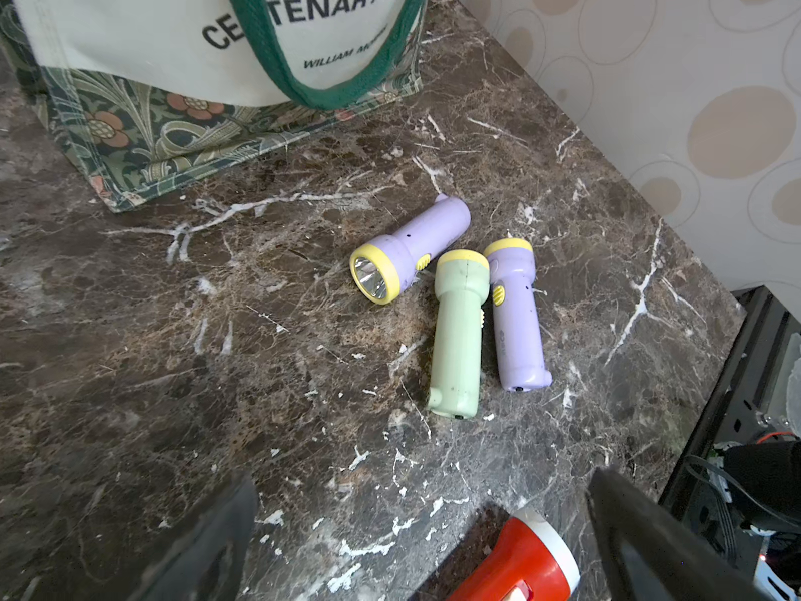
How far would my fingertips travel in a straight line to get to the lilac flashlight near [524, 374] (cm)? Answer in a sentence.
The distance separating the lilac flashlight near [524, 374] from the fingertips is 18.2cm.
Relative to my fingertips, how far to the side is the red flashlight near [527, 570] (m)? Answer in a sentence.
The lateral offset of the red flashlight near [527, 570] from the gripper fingertips is 0.061m to the right.
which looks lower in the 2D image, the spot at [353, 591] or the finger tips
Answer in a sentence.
In the 2D image, the spot at [353, 591] appears lower than the finger tips.
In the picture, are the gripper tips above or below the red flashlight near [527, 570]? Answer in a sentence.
In the picture, the gripper tips are above the red flashlight near [527, 570].
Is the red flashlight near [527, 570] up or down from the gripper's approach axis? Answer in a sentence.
In gripper coordinates, the vertical direction toward the red flashlight near [527, 570] is down.
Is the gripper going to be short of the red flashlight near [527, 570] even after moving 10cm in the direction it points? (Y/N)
N
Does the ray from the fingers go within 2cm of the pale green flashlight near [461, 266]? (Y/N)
N
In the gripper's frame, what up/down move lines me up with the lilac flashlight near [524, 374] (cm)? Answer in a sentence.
The up/down offset of the lilac flashlight near [524, 374] from the tool axis, in the tool frame, is 7.6cm down.
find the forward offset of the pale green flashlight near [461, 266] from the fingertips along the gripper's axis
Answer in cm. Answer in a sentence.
Only counting the approach direction, the pale green flashlight near [461, 266] is forward of the fingertip plane by 18.7cm.
